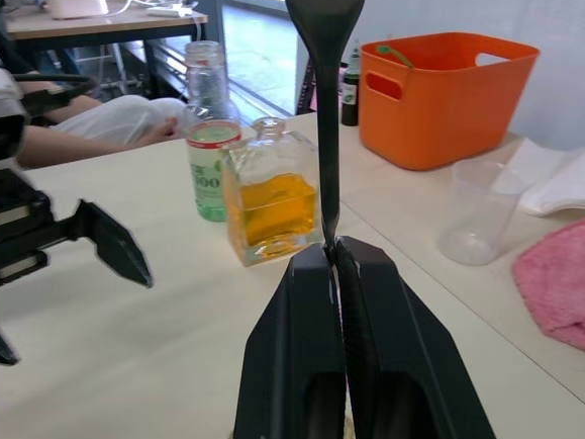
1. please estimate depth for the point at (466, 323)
It's 0.356 m away.
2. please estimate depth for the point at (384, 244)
It's 0.453 m away.
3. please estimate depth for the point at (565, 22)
It's 0.654 m away.
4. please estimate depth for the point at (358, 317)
It's 0.068 m away.
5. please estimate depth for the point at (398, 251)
It's 0.442 m away.
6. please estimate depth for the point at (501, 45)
It's 0.626 m away.
